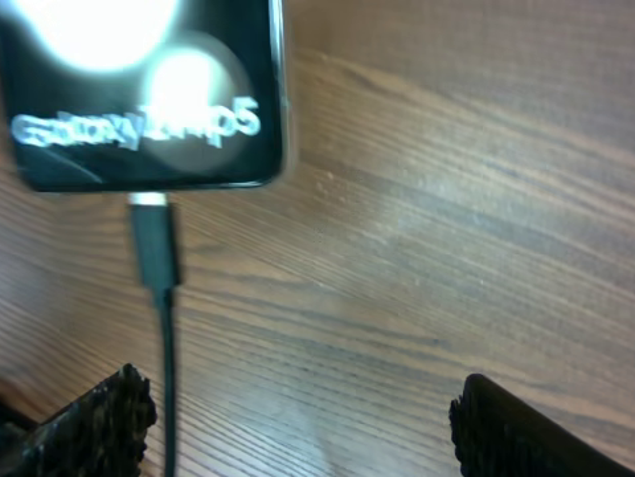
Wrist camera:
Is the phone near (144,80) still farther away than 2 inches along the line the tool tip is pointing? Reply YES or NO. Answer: NO.
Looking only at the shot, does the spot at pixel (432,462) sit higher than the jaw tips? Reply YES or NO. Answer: NO.
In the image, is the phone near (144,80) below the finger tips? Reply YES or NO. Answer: NO.
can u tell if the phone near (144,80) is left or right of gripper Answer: Left.
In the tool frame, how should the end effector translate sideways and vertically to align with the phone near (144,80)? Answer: Left by 1.3 inches / up by 2.5 inches.
